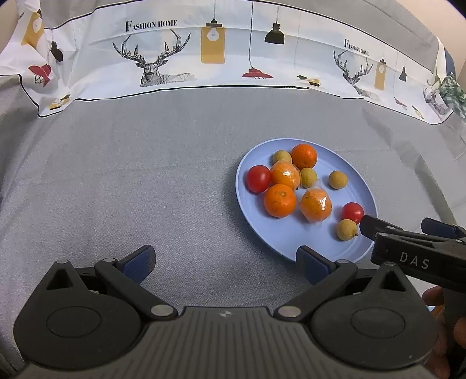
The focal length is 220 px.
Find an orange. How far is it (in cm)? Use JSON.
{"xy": [279, 198], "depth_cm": 23.8}
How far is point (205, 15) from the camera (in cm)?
39.7
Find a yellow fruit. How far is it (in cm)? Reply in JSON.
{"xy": [337, 179], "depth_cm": 27.9}
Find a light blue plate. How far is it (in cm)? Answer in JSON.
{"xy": [284, 234], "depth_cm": 23.9}
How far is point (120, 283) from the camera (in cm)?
7.1
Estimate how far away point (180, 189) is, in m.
0.266
